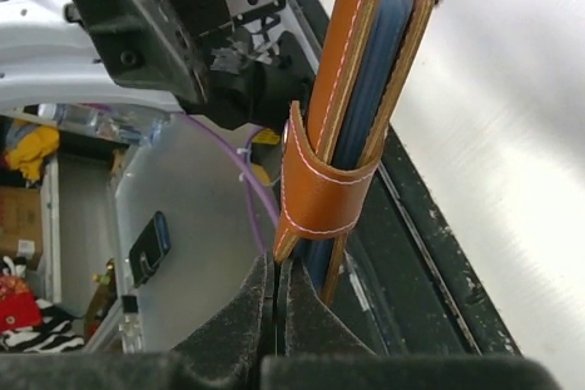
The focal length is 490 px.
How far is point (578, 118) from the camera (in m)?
0.301
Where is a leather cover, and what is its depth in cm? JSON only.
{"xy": [322, 196], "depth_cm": 11.9}
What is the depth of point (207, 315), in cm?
61.7
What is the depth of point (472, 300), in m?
0.342
